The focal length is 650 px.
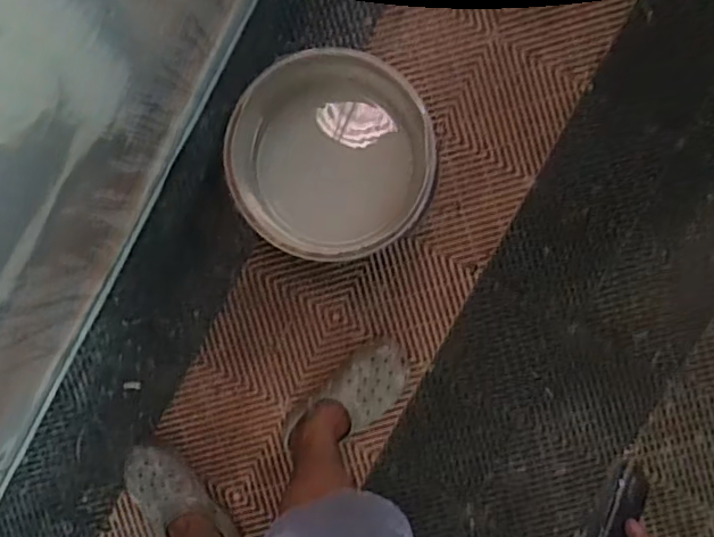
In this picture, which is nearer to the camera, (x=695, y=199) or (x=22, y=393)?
(x=22, y=393)

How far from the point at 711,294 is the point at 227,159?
0.867 metres

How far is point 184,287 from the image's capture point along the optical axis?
4.190ft

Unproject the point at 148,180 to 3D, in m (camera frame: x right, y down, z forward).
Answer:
(-0.288, -0.122, 0.901)

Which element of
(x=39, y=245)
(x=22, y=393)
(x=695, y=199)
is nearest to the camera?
(x=39, y=245)

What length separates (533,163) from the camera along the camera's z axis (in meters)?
1.211

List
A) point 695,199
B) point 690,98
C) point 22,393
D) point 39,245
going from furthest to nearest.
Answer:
point 695,199
point 690,98
point 22,393
point 39,245

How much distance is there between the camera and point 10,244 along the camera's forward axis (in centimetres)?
60.1

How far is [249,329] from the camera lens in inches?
50.25

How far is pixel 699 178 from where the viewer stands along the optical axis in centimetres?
124.7

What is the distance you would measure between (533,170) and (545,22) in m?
0.264

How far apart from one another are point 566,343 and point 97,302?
2.707 ft

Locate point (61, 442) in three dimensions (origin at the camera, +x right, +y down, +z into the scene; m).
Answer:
(-0.580, 0.341, 1.285)

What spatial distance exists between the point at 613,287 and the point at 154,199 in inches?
31.80

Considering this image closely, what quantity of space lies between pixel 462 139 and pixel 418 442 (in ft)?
2.056

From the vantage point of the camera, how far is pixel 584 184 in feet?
4.070

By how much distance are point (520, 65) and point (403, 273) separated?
441 millimetres

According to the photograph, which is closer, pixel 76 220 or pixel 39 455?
pixel 76 220

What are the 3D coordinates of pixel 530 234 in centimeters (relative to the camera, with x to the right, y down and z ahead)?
(35.0, -6.8, 132.0)

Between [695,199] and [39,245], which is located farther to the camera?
[695,199]

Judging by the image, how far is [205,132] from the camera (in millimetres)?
1232

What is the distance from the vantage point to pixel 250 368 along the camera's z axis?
1278 mm

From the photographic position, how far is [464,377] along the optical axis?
4.300ft
